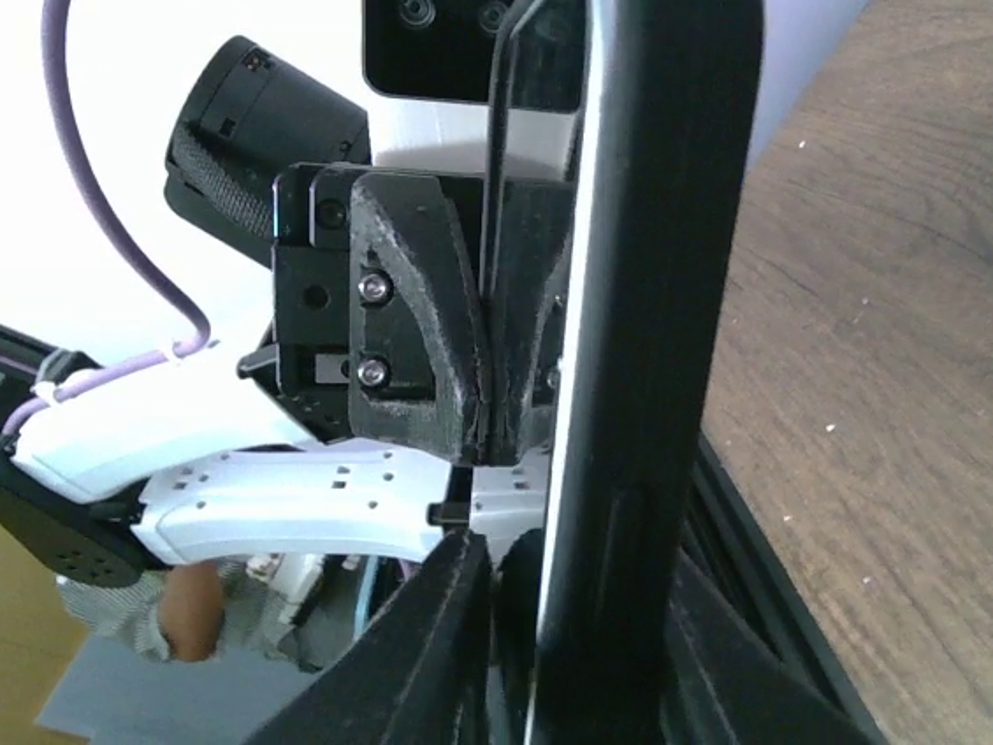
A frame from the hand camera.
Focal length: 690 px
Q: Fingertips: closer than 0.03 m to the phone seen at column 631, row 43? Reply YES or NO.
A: NO.
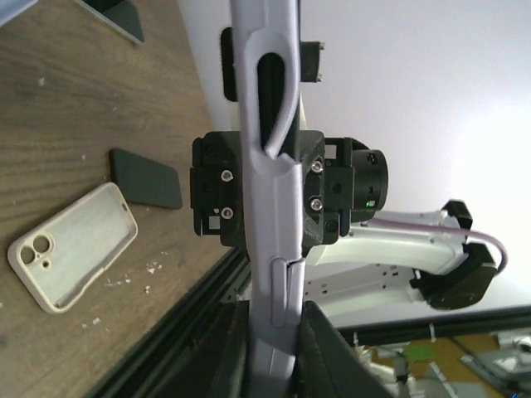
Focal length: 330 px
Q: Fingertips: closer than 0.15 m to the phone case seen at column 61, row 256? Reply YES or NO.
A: NO.
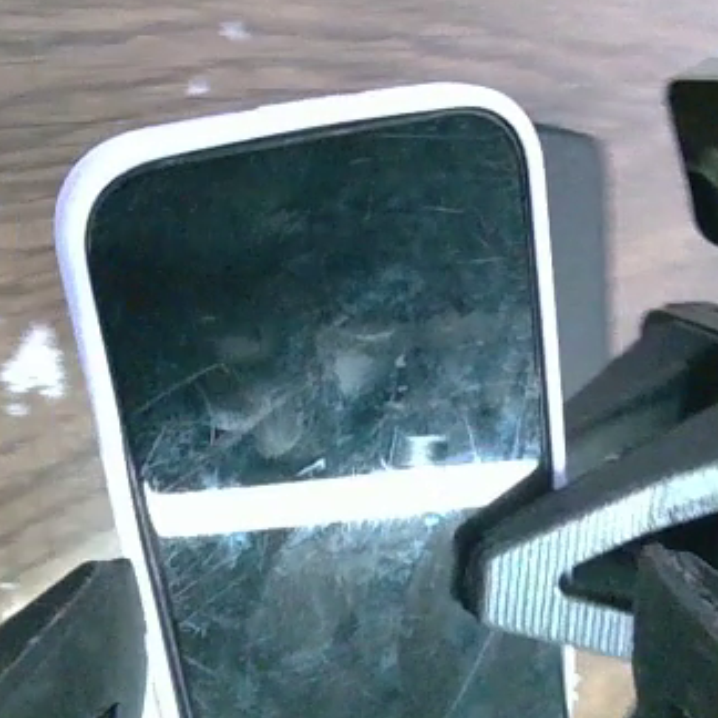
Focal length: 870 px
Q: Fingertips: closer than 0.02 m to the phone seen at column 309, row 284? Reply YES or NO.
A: NO.
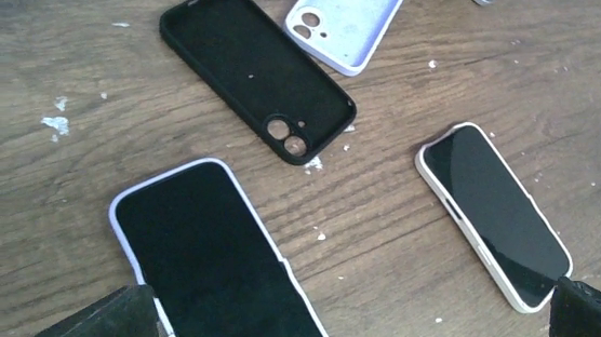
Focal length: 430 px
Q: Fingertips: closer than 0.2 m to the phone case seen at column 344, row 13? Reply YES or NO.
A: NO.
